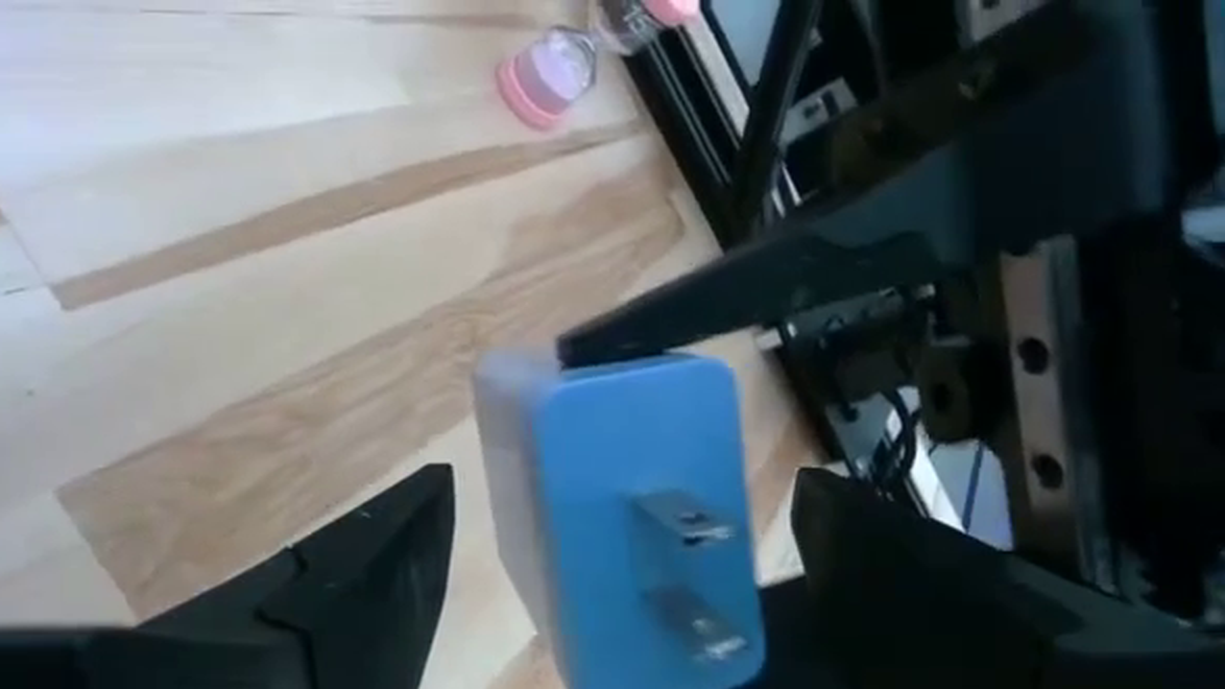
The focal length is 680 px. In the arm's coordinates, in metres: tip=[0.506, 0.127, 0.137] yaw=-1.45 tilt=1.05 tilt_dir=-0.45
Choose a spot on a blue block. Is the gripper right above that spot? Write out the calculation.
Blue block: at (610, 437)
Spot straight below the gripper: (262, 594)
Gap right in the picture ≈ -0.021 m, after correcting for the viewing angle (in raw pixels, the point is right of the landing spot)
Gap up in the picture ≈ -0.001 m
Picture right, in the arm's axes = (cos(yaw), sin(yaw)) = (cos(-1.45), sin(-1.45)) = (0.121, -0.993)
Picture up, in the arm's axes = (-sin(yaw), cos(yaw)) = (0.993, 0.121)
Move = gap right × picture right + gap up × picture up = -0.021 × (0.121, -0.993) + (-0.001) × (0.993, 0.121) = (-0.004, 0.021) m
New position = tip + move = (0.506, 0.127) + (-0.004, 0.021) = (0.502, 0.148) m
Distance to move = √((-0.004)² + 0.021²) = 0.021 m
Lined up (within 0.02 m)? 0.021 ≥ 0.02, so no
